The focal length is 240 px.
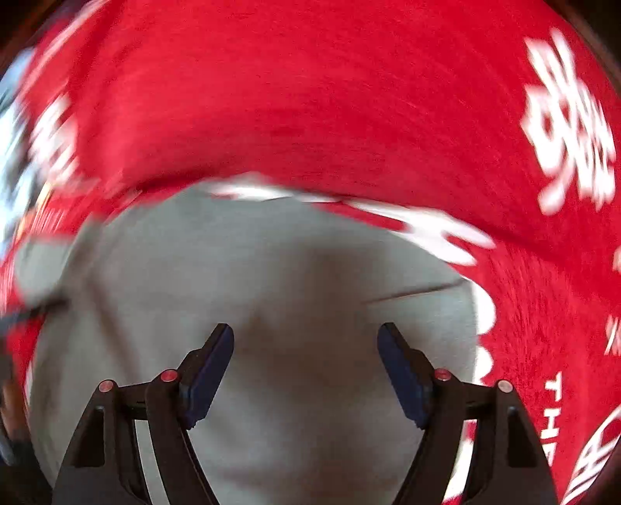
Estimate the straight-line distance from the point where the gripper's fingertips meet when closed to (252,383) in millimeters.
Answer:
53

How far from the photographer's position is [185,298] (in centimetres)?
16.3

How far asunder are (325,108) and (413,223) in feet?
0.431

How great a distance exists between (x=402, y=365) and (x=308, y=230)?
0.137 metres

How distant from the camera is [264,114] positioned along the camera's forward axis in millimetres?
183

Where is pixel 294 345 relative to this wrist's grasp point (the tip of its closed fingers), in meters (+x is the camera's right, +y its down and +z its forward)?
(-0.009, 0.017, 0.020)

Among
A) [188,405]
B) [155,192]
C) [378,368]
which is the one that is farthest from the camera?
[155,192]

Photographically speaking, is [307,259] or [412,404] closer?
[412,404]

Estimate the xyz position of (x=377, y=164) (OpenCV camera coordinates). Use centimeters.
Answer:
(6.4, -8.9, 19.8)

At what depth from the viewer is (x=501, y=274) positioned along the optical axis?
0.591 ft

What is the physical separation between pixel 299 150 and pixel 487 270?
0.704ft

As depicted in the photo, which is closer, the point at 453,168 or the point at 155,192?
the point at 453,168

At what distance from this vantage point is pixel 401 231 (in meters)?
0.202

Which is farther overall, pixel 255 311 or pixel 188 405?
pixel 255 311

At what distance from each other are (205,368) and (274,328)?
0.074 meters

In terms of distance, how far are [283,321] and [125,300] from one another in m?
0.145

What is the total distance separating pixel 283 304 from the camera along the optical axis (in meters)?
0.164

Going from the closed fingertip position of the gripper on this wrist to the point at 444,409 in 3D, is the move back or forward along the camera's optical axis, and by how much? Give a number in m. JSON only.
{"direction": "back", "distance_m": 0.072}

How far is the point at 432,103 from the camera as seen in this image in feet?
0.464

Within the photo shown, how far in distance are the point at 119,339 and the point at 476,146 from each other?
34.7 centimetres

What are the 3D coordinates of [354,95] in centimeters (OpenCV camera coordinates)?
(3.8, -13.5, 15.5)

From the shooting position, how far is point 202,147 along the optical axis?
22.3 centimetres

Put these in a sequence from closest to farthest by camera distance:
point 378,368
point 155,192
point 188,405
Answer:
point 188,405
point 378,368
point 155,192

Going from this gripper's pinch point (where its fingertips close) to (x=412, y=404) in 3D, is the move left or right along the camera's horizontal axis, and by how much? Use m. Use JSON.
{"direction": "right", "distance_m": 0.039}

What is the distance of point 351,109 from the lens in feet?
0.541

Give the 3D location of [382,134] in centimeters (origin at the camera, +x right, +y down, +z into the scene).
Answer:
(6.3, -10.9, 17.4)

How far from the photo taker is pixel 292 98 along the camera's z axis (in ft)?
0.548
